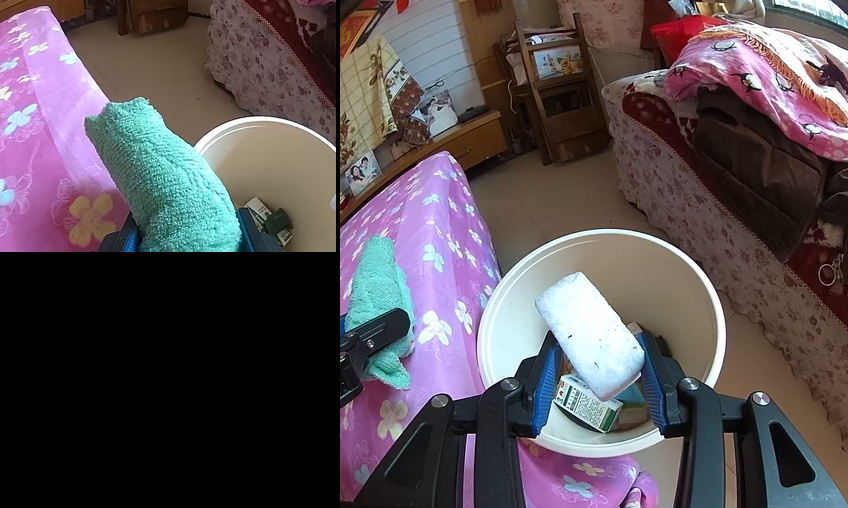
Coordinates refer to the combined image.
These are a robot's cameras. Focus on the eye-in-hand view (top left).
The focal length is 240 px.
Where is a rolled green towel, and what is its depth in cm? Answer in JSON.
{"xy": [173, 210], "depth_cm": 9.3}
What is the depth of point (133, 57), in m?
1.07
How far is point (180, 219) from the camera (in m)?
0.09
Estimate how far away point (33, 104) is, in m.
0.22
